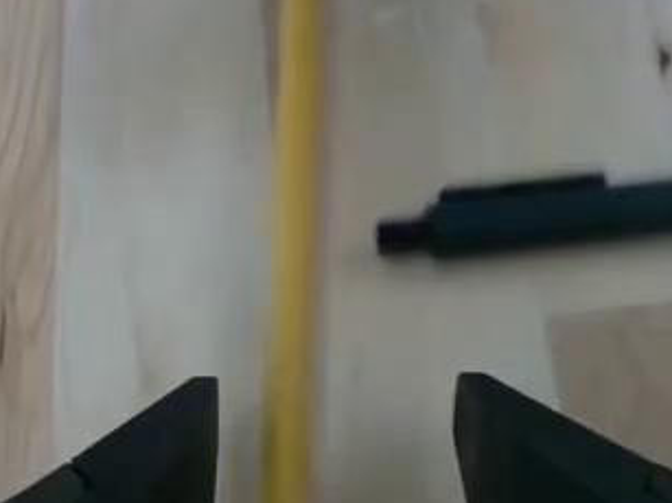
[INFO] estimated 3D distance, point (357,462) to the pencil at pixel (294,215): 5 cm
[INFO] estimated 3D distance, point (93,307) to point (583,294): 9 cm
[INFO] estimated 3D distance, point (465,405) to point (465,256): 3 cm
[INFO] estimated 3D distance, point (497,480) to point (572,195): 6 cm
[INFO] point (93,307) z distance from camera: 13 cm
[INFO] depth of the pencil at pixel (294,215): 13 cm
